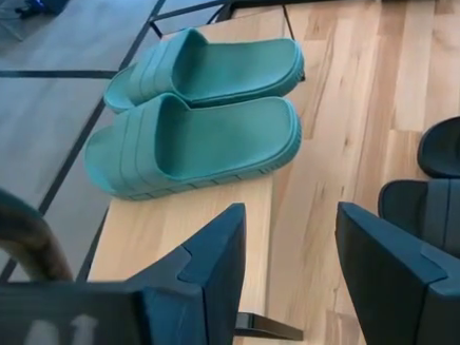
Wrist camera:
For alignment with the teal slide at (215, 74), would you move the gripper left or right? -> left
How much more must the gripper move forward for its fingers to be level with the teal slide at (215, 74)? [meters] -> 0.335 meters
